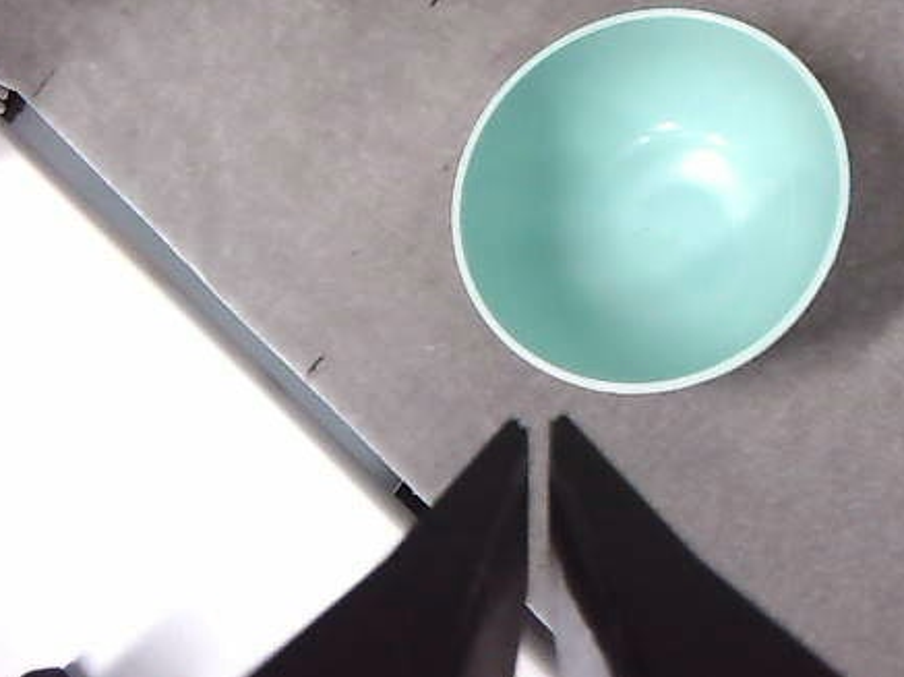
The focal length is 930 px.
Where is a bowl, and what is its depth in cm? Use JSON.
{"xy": [652, 199], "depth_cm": 33.0}
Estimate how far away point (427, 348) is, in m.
0.35
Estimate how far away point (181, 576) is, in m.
0.35
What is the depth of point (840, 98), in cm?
32.3
